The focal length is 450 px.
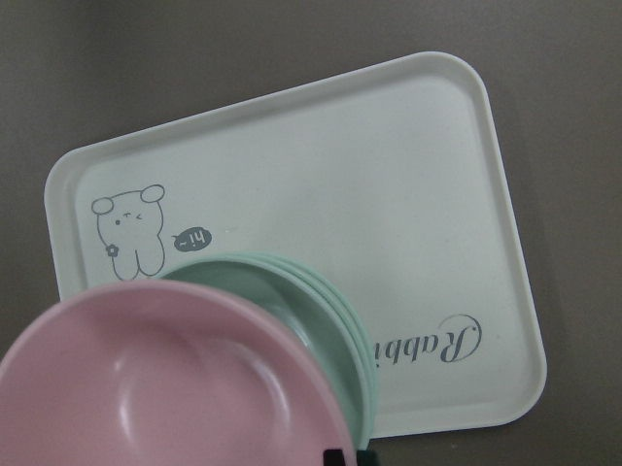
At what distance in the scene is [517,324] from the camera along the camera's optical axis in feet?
0.854

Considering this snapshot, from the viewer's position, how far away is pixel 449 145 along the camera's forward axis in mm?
271

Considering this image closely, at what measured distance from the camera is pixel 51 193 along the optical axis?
32.5 centimetres

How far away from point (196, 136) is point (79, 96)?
0.102 m

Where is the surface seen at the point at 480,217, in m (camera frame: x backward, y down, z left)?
(-0.266, -0.008, -0.100)

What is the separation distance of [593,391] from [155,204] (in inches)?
11.71

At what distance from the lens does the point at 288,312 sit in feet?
0.901

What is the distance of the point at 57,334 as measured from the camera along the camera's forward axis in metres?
0.196

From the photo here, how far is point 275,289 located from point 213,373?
0.239ft

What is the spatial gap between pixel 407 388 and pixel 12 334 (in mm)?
297

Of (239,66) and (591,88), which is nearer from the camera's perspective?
(591,88)

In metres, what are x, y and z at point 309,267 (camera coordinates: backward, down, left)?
(-0.287, 0.023, 0.002)

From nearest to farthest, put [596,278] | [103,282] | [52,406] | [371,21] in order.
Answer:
[52,406] → [596,278] → [371,21] → [103,282]

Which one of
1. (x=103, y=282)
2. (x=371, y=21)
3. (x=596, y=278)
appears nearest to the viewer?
(x=596, y=278)

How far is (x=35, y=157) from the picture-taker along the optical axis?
341 mm

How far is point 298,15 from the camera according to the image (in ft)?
0.966

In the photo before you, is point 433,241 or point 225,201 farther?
point 225,201

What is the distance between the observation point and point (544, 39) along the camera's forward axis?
10.28 inches

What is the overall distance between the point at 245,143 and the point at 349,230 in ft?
0.299

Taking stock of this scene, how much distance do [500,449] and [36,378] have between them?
0.250 m

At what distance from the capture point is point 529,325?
258 millimetres

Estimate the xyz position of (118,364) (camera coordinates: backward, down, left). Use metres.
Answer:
(-0.213, 0.063, 0.092)
